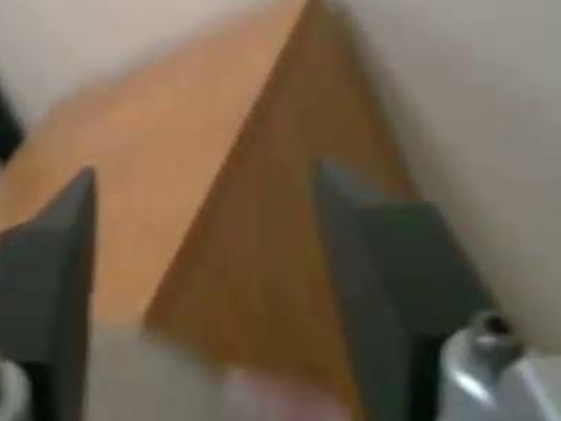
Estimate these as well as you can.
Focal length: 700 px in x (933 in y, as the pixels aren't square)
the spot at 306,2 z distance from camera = 58 cm
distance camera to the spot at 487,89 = 60 cm
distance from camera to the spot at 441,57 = 60 cm
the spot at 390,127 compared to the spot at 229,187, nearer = the spot at 229,187
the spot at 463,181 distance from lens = 66 cm
